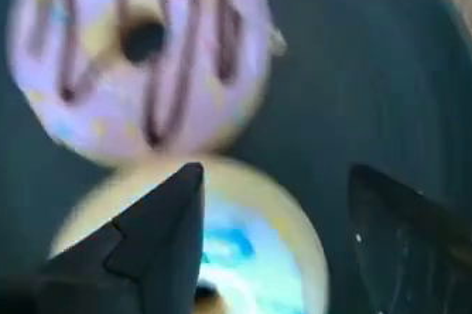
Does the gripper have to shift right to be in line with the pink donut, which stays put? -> no
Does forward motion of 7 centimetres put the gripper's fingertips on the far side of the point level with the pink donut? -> yes
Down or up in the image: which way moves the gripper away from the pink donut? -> down
